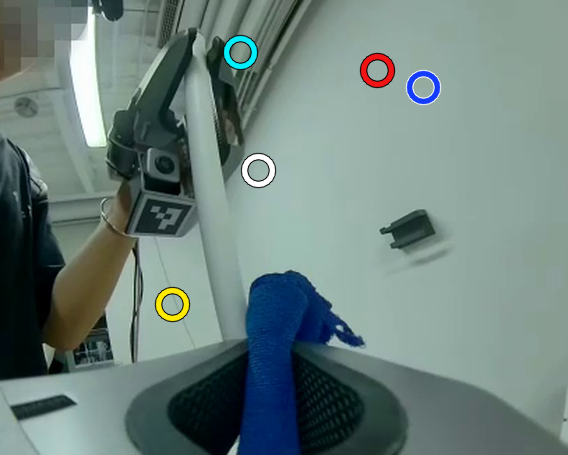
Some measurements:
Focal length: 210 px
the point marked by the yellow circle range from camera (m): 2.12
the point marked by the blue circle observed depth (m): 0.66
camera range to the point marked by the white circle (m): 1.82
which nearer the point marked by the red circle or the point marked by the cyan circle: point marked by the red circle
